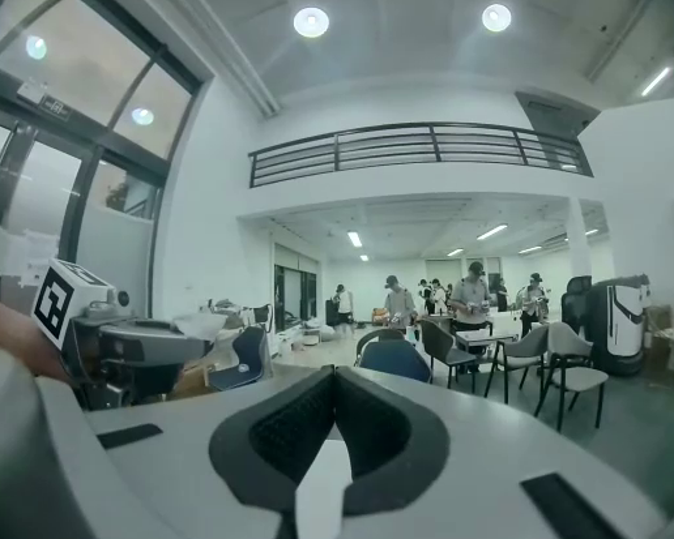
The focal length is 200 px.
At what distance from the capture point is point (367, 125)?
3.10m

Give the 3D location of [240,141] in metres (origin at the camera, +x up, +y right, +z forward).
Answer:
(2.438, -1.825, 3.149)

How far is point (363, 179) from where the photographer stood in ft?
8.99

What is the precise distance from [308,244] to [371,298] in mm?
2539

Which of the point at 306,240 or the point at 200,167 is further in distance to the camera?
the point at 306,240

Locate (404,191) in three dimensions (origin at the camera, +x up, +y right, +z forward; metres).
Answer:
(1.110, 0.956, 2.621)

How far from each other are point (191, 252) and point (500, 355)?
12.633 ft

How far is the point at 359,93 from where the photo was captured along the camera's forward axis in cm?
322.8

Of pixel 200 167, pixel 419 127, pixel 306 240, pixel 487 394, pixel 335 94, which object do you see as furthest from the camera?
pixel 306 240

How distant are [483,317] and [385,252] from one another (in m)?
3.96

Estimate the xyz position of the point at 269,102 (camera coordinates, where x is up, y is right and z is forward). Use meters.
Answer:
(3.594, -1.437, 3.360)

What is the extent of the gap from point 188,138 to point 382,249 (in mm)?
5660

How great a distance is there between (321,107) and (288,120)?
29.75 inches

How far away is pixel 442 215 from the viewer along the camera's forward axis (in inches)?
155.07

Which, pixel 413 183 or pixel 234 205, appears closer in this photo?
pixel 413 183

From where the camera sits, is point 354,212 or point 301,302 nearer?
point 354,212

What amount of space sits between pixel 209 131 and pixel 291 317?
4.68 meters

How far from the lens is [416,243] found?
19.482ft

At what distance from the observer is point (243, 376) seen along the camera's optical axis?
5.289ft

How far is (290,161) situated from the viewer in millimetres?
3215

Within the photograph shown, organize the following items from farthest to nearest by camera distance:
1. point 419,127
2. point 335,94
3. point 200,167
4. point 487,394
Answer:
point 335,94 → point 419,127 → point 200,167 → point 487,394

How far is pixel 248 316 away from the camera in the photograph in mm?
2443

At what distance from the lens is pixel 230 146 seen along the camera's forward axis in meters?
2.90
